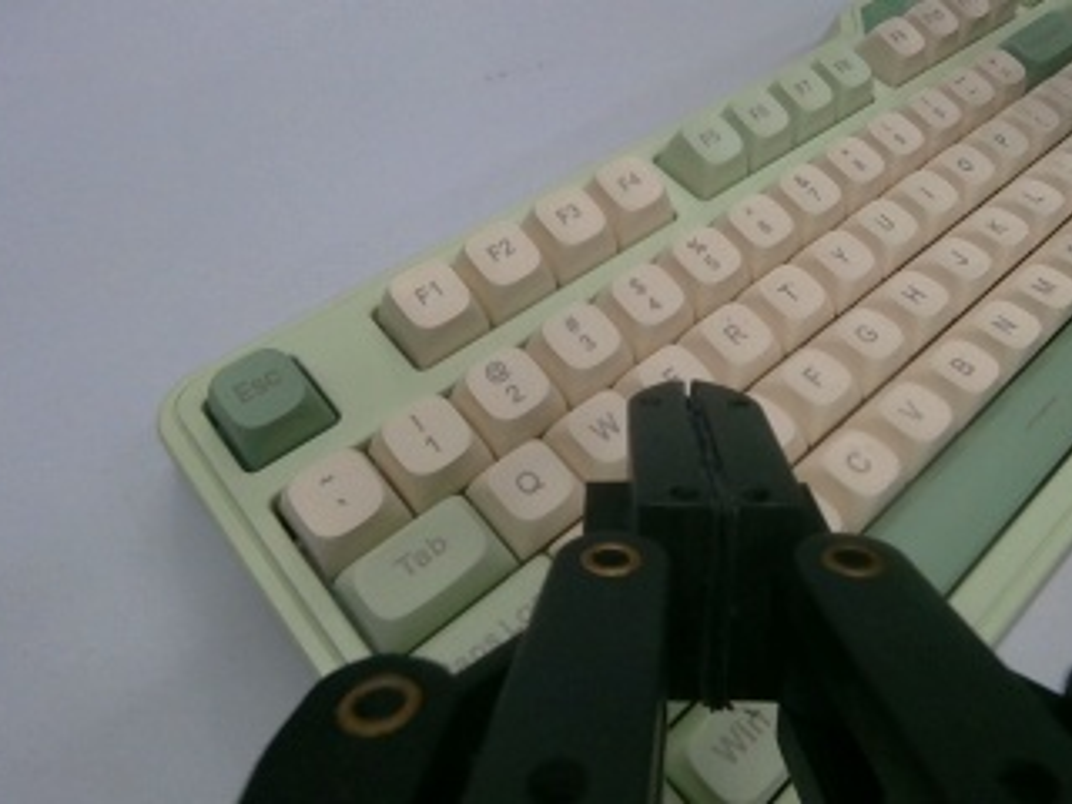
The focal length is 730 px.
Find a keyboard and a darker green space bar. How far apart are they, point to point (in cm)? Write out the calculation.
Keyboard: at (953, 242), depth ≈ 18.0 cm
Darker green space bar: at (966, 494), depth ≈ 14.2 cm
Gap across the image ≈ 6.0 cm
Depth gap = 18.0 - 14.2 = 3.8 cm
Distance = √(gap across the image² + depth gap²) = √(6.0² + 3.8²) = 7.1 cm
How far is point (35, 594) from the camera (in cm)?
14.7
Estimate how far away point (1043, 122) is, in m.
0.211
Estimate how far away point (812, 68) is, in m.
0.205
